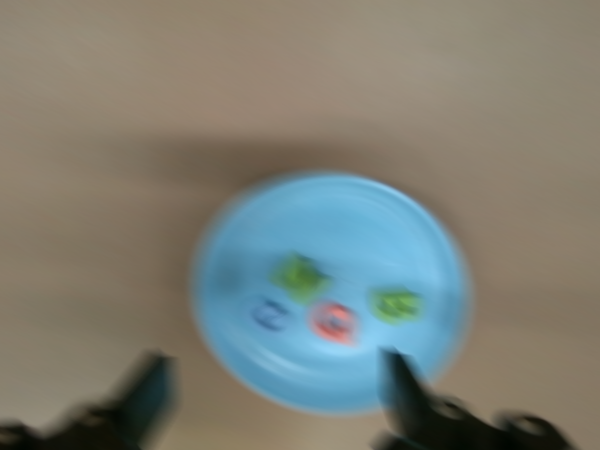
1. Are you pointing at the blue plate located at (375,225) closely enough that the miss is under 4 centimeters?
no
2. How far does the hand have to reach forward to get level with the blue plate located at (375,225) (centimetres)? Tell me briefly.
Around 10.6 centimeters to go.
